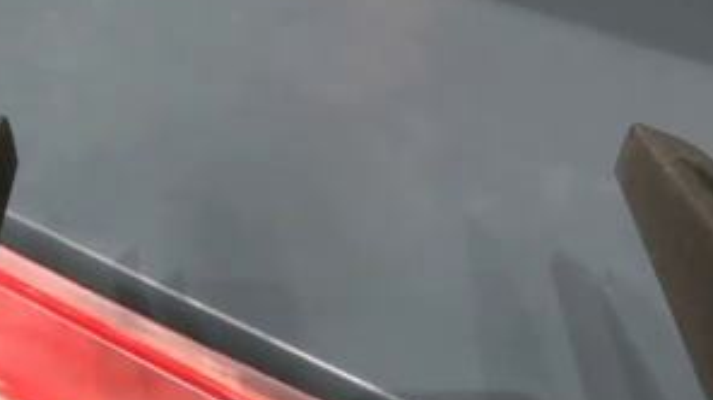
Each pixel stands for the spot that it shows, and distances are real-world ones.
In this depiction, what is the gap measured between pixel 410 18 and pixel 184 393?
0.13 metres

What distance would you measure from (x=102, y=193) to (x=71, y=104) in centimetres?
3.3

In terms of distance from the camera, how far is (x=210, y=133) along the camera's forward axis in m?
0.21

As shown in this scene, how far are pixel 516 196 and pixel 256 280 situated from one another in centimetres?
7.2

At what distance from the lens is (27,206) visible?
18.7 cm

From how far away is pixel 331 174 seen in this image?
8.09 inches

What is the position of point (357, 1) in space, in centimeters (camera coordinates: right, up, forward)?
(0.0, 6.2, 24.7)

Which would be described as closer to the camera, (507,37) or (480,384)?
(480,384)

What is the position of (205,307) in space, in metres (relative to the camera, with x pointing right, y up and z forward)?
(-0.035, -0.025, 0.178)

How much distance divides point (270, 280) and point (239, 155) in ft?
0.13

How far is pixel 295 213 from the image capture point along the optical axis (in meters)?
0.20

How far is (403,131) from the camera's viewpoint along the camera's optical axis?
0.22 meters

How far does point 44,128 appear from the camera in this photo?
0.20m

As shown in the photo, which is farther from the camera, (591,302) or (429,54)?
(429,54)

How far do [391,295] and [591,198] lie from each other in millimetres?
62

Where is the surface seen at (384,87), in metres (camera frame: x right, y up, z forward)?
(0.007, 0.032, 0.226)

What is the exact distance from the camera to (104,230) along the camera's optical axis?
0.19 meters

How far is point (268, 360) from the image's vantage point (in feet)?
0.57

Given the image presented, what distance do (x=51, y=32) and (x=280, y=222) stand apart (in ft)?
0.31

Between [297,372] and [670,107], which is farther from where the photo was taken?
[670,107]

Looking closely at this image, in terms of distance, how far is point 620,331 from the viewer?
0.19 metres
